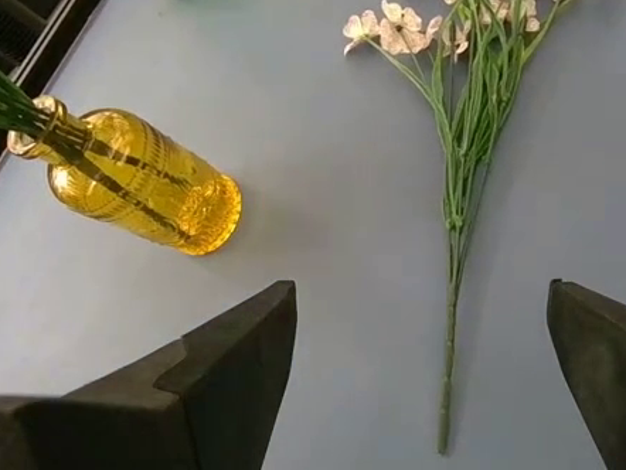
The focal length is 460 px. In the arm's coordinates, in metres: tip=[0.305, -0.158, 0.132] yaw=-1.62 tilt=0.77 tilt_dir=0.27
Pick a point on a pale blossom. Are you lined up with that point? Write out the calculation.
Pale blossom: pixel (360, 30)
Where the gripper would land, going straight down: (484, 353)
Offset right in the picture ≈ -0.068 m
Offset up in the picture ≈ 0.219 m
Picture right, in the arm's axes = (cos(yaw), sin(yaw)) = (cos(-1.62), sin(-1.62)) = (-0.049, -0.999)
Picture up, in the arm's axes = (-sin(yaw), cos(yaw)) = (0.999, -0.049)
Move = offset right * picture right + offset up * picture up = -0.068 * (-0.049, -0.999) + 0.219 * (0.999, -0.049) = (0.222, 0.057) m
New position = tip + move = (0.305, -0.158) + (0.222, 0.057) = (0.527, -0.101) m
Length of the move = sqrt(0.222^2 + 0.057^2) = 0.229 m
Lined up (within 0.02 m)? 0.229 >= 0.02, so no
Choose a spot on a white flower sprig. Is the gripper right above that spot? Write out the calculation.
White flower sprig: pixel (493, 30)
Where the gripper would land, going straight down: (484, 353)
Offset right in the picture ≈ 0.022 m
Offset up in the picture ≈ 0.182 m
Picture right, in the arm's axes = (cos(yaw), sin(yaw)) = (cos(-1.62), sin(-1.62)) = (-0.049, -0.999)
Picture up, in the arm's axes = (-sin(yaw), cos(yaw)) = (0.999, -0.049)
Move = offset right * picture right + offset up * picture up = 0.022 * (-0.049, -0.999) + 0.182 * (0.999, -0.049) = (0.181, -0.031) m
New position = tip + move = (0.305, -0.158) + (0.181, -0.031) = (0.486, -0.189) m
Length of the move = sqrt(0.181^2 + (-0.031)^2) = 0.184 m
Lined up (within 0.02 m)? 0.184 >= 0.02, so no
